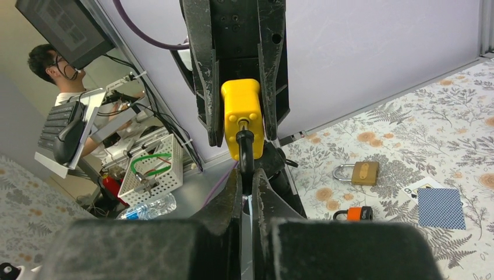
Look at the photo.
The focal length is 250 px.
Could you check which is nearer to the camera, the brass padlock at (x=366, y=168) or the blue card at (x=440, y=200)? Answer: the blue card
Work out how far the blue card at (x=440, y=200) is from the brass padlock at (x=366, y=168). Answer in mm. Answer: 148mm
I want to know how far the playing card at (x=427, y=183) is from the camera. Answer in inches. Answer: 19.4in
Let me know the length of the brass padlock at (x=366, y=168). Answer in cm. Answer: 10.4cm
